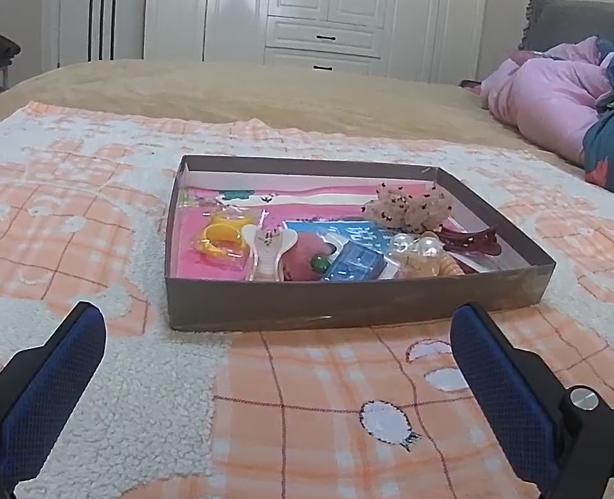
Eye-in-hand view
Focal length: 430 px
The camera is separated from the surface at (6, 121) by 22.1 inches.
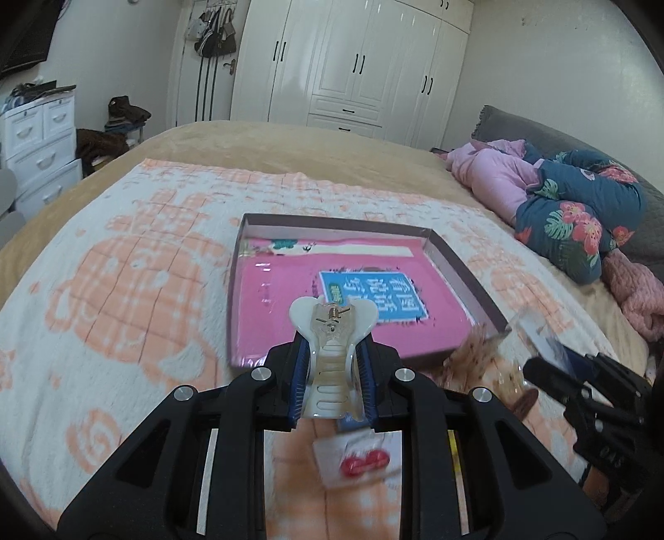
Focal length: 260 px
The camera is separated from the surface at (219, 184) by 18.8 inches.
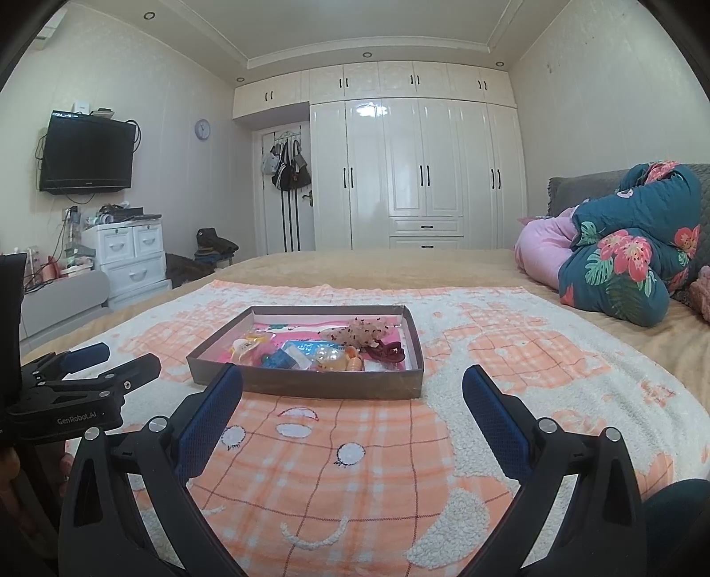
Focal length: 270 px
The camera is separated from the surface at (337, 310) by 20.0 inches.
